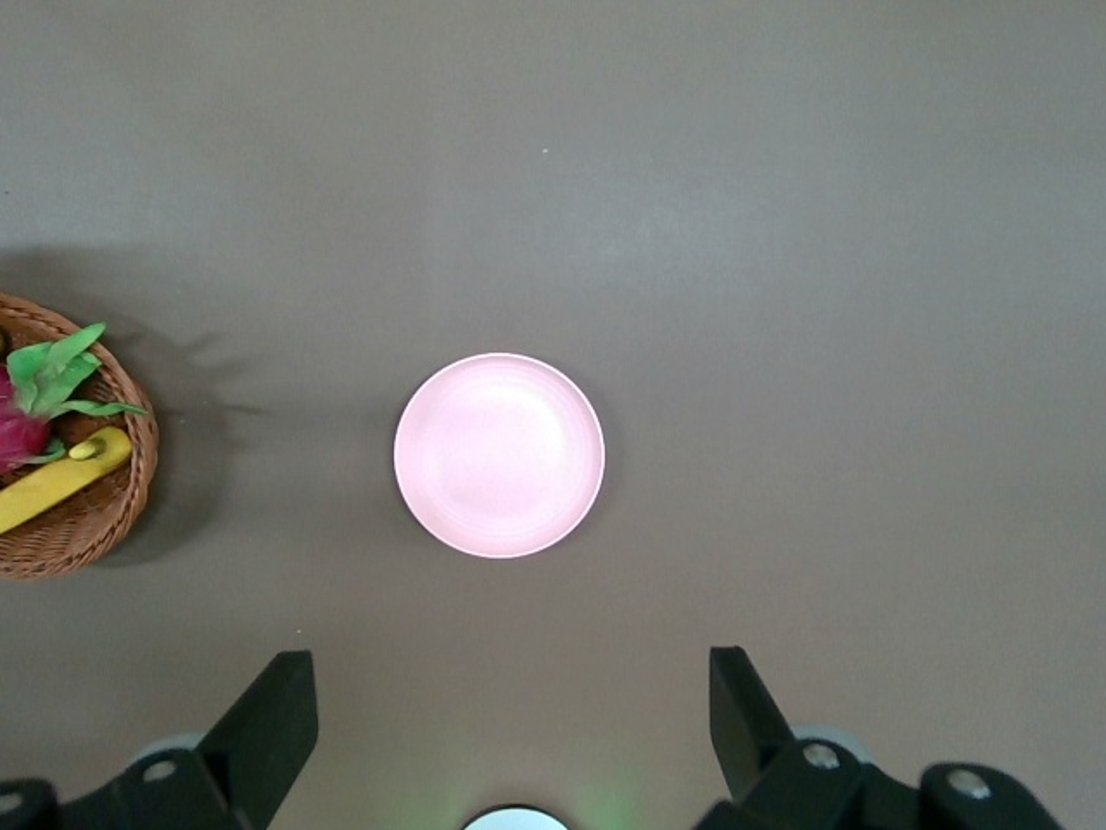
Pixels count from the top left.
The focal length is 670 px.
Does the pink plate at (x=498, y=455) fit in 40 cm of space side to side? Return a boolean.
True
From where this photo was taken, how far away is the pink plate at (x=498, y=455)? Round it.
25 in
